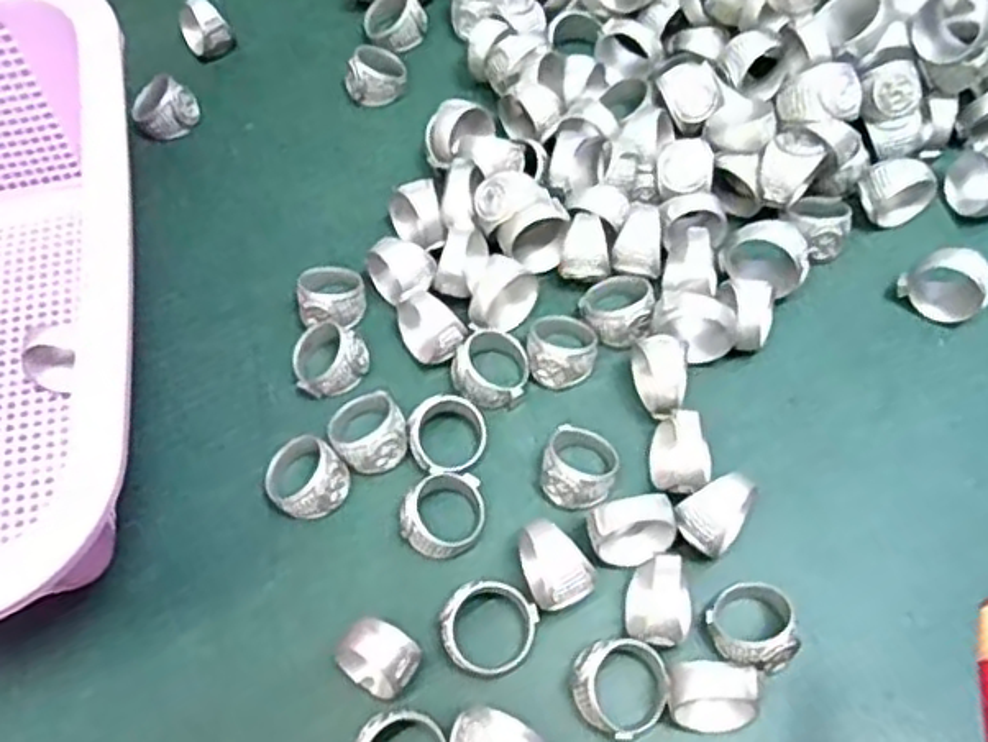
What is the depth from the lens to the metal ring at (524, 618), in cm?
27.1
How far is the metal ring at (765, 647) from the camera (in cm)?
26.6
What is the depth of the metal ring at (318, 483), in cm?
29.7
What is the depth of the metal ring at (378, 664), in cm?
26.6
